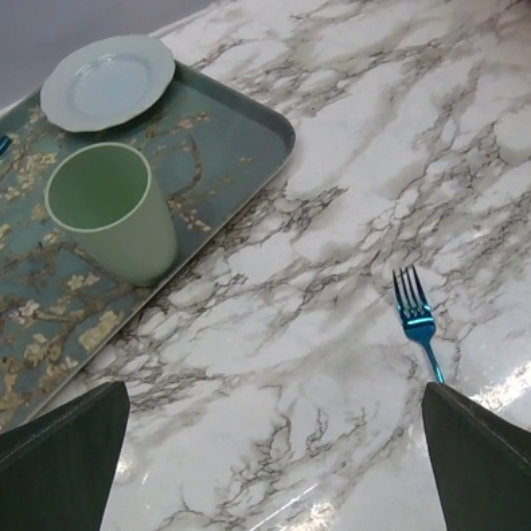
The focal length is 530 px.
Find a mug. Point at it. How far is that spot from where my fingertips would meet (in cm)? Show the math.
Where the fingertips would meet: pixel (274, 395), depth ≈ 14.9 cm
Mug: pixel (102, 194), depth ≈ 40.9 cm
Forward = object depth - fingertip depth = 40.9 - 14.9 = 26.0 cm
Right of the fingertips ≈ -14.5 cm
Down from the fingertips ≈ -12.4 cm
Straight-line distance = √(forward² + right² + down²) = √(26.0² + (-14.5)² + (-12.4)²) = 32.2 cm
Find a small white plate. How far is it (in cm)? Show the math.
Pixel: (114, 77)
Edge pixels: (46, 114), (169, 52)
Apparent size = √((169 - 46)² + (114 - 52)²) = 138 px
True size ≈ 14.7 cm
Depth = focal length · true size / apparent size = 530 · 14.7 / 138 = 56.5 cm
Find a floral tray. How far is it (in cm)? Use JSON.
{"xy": [26, 309], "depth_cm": 46.4}
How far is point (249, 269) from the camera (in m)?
0.452
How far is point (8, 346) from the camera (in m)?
0.451
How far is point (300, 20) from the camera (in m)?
0.589
